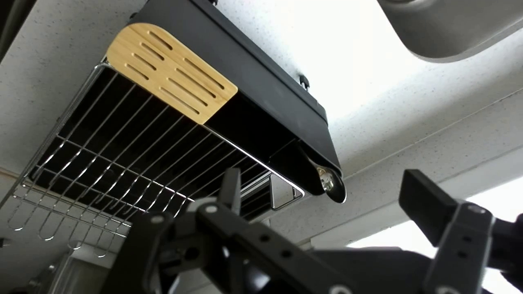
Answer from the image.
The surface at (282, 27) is 0.0 in above the counter.
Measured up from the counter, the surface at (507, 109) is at 1.1 in.
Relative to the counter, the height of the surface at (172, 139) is 3.6 in.
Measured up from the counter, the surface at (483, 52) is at 0.0 in.
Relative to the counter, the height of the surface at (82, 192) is 3.9 in.
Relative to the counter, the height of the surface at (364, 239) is 6.8 in.
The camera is 17.4 in above the counter.
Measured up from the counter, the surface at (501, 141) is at 3.3 in.
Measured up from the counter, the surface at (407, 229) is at 6.9 in.
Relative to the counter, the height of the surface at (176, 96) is 7.7 in.
